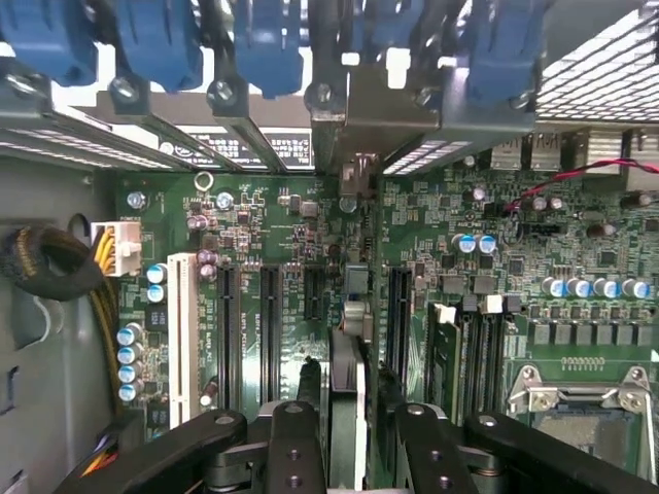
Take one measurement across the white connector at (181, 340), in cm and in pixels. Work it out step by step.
Physical size: about 1.3 cm
Opposite edges: (168, 341), (197, 340)
Size in pixels = sqrt((197 - 168)^2 + (341 - 340)^2) = 29 px
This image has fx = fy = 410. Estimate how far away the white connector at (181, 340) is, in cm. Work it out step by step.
Distance from the camera = focal length * physical size / size in pixels = 410 * 1.3 / 29 = 18.4 cm
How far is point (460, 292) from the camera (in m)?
0.193
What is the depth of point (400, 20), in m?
0.072
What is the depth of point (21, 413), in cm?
14.4
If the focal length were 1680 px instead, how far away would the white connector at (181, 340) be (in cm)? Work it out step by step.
Distance from the camera = focal length * physical size / size in pixels = 1680 * 1.3 / 29 = 75.3 cm
